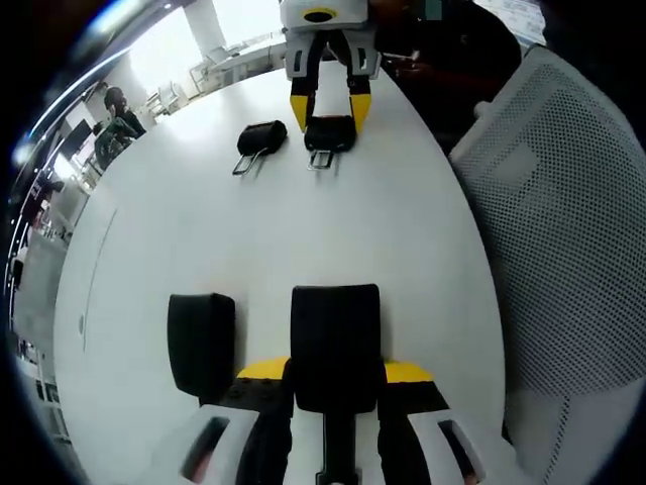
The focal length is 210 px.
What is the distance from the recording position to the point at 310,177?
0.186 m

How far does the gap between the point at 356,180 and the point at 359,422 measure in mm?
186

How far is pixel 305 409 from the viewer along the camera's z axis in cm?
9.5

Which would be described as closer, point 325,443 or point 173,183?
point 325,443

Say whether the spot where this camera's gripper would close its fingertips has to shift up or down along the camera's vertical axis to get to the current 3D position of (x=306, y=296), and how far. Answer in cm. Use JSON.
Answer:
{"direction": "up", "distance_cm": 3.8}

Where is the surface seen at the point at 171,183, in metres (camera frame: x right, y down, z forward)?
(-0.229, -0.105, 0.224)

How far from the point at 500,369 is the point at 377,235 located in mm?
139

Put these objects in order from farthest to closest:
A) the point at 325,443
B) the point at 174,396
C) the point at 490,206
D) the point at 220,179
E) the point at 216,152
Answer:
the point at 216,152 → the point at 220,179 → the point at 490,206 → the point at 174,396 → the point at 325,443

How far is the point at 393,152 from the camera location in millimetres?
190

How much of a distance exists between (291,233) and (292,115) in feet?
0.641

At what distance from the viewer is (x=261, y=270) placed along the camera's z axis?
154 mm

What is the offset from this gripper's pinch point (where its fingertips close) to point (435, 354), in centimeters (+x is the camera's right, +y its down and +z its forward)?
(6.2, 0.3, 0.2)

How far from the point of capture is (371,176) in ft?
0.586

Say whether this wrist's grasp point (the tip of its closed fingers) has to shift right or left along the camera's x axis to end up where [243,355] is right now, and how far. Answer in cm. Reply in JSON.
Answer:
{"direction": "left", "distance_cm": 6.6}

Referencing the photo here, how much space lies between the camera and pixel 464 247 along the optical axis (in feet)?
0.469

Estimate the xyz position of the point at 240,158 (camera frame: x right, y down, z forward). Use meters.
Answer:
(-0.104, -0.112, 0.206)

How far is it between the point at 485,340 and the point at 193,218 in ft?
0.917

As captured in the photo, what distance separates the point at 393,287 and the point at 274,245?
94 millimetres

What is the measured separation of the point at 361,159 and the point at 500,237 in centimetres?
14.8

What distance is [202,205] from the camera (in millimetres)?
192

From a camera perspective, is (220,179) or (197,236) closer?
(197,236)

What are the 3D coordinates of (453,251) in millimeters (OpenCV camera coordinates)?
(90, -5, 143)

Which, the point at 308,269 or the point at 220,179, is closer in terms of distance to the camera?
the point at 308,269

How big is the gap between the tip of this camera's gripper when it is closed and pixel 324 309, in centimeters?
3.4

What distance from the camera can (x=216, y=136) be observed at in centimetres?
25.3

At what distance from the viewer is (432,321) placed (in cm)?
12.6

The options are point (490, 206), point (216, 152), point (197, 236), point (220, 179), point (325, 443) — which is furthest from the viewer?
point (216, 152)
